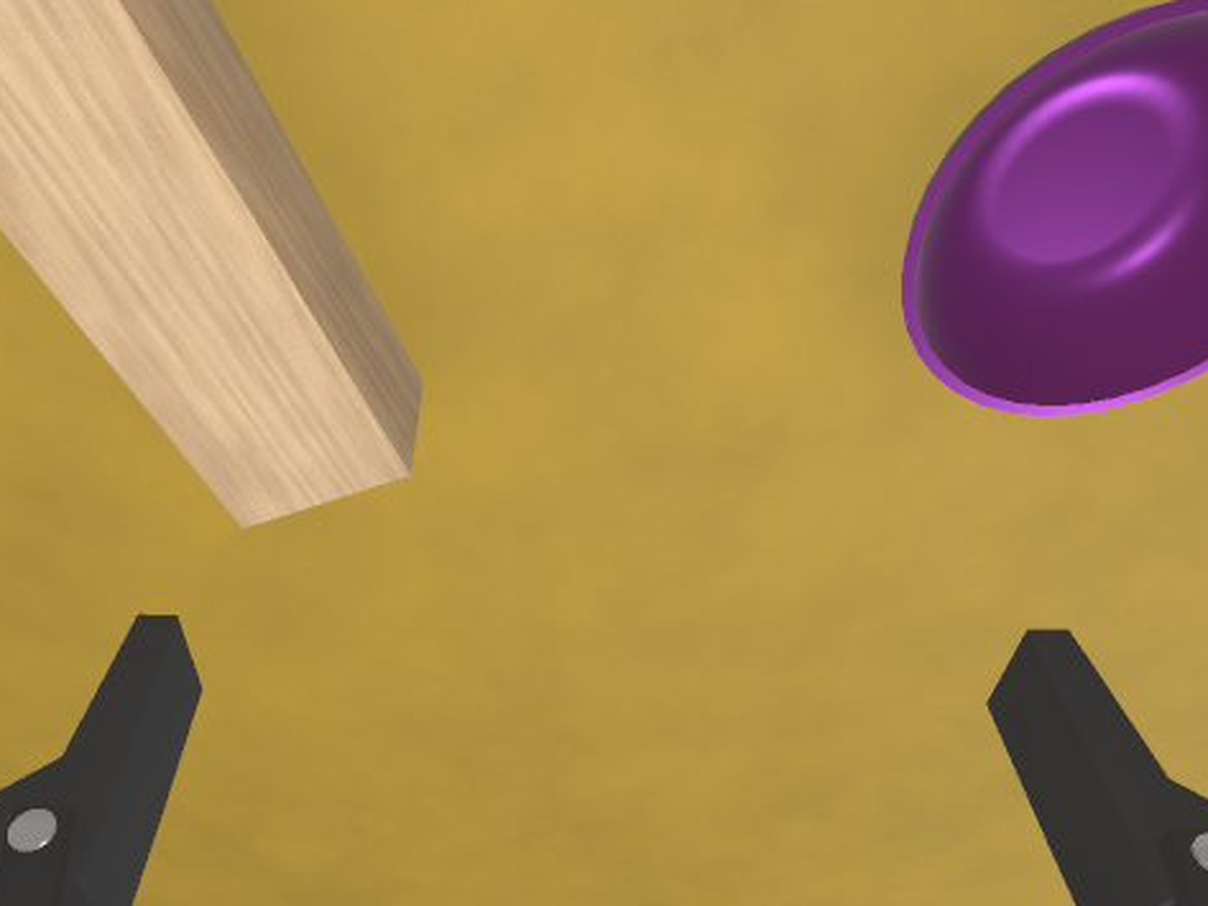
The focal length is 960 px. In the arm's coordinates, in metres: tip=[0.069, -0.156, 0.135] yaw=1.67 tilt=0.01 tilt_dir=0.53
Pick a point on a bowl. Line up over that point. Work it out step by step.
Bowl: pixel (1122, 210)
Spot straight below the gripper: (562, 192)
Offset right in the picture ≈ 0.131 m
Offset up in the picture ≈ -0.003 m
Picture right, in the arm's axes = (cos(yaw), sin(yaw)) = (cos(1.67), sin(1.67)) = (-0.099, 0.995)
Picture up, in the arm's axes = (-sin(yaw), cos(yaw)) = (-0.995, -0.099)
Move = offset right × picture right + offset up × picture up = 0.131 × (-0.099, 0.995) + (-0.003) × (-0.995, -0.099) = (-0.010, 0.131) m
Goal = tip + move = (0.069, -0.156) + (-0.010, 0.131) = (0.059, -0.025) m
Distance to move = √((-0.010)² + 0.131²) = 0.131 m
Lined up before the move (within 0.02 m)? 0.131 ≥ 0.02, so no
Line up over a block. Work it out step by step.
Block: pixel (159, 207)
Spot straight below the gripper: (562, 192)
Offset right in the picture ≈ -0.083 m
Offset up in the picture ≈ 0.014 m
Picture right, in the arm's axes = (cos(yaw), sin(yaw)) = (cos(1.67), sin(1.67)) = (-0.099, 0.995)
Picture up, in the arm's axes = (-sin(yaw), cos(yaw)) = (-0.995, -0.099)
Move = offset right × picture right + offset up × picture up = -0.083 × (-0.099, 0.995) + 0.014 × (-0.995, -0.099) = (-0.006, -0.084) m
Goal = tip + move = (0.069, -0.156) + (-0.006, -0.084) = (0.063, -0.240) m
Distance to move = √((-0.006)² + (-0.084)²) = 0.084 m
Lined up before the move (within 0.02 m)? 0.084 ≥ 0.02, so no
